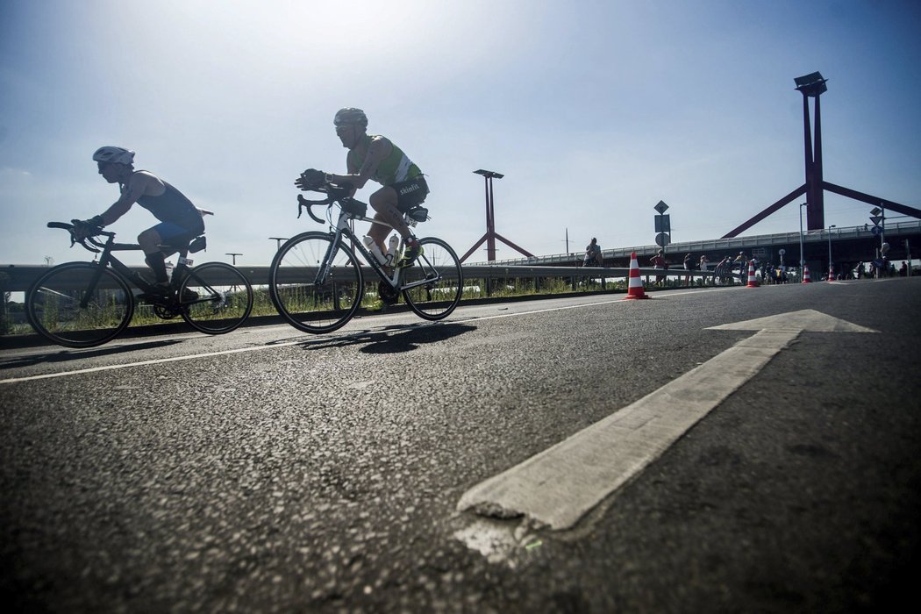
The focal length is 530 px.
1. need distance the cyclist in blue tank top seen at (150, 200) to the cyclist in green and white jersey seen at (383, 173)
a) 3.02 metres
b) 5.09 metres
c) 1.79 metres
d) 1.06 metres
c
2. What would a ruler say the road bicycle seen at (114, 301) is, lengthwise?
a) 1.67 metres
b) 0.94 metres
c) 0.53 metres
a
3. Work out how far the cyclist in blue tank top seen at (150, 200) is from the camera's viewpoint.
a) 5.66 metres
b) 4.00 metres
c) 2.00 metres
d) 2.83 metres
b
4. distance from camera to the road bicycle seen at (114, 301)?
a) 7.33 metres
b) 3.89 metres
b
